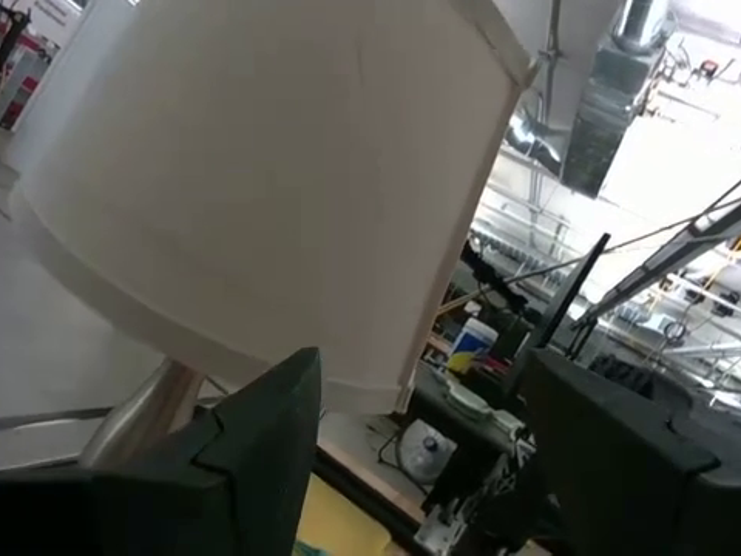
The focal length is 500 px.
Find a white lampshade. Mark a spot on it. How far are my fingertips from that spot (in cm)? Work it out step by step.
Where the fingertips would meet: at (426, 369), depth ≈ 11.0 cm
White lampshade: at (246, 198), depth ≈ 20.3 cm
Forward = object depth - fingertip depth = 20.3 - 11.0 = 9.3 cm
Right of the fingertips ≈ -6.4 cm
Down from the fingertips ≈ -5.3 cm
Distance = √(forward² + right² + down²) = √(9.3² + (-6.4)² + (-5.3)²) = 12.5 cm
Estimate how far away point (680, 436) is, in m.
0.07
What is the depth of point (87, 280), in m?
0.21
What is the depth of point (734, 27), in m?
2.37
